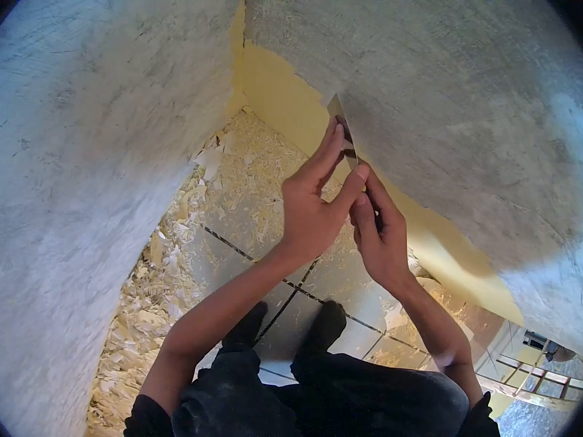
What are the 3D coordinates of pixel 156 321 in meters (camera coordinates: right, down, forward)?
(-0.349, 0.268, 0.462)

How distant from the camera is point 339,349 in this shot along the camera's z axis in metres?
0.577

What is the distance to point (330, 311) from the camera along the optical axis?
22.10 inches

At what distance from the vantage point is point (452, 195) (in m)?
0.227

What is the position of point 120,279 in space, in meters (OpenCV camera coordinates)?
(-0.374, 0.133, 0.374)

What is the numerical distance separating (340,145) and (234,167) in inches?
12.39

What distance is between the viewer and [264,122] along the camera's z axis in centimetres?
47.6

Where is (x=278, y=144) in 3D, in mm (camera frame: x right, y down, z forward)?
(-29, -166, 488)

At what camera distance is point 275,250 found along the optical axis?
25.6 centimetres

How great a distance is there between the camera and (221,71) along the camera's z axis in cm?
23.4

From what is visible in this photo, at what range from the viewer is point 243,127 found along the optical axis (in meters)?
0.469

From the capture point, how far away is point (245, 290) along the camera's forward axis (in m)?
0.259

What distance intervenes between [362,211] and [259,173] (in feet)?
1.033

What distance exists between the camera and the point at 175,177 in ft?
1.247

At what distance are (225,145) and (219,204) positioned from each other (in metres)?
0.136

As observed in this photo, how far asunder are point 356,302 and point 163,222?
548 mm

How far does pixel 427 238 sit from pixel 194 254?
1.675ft
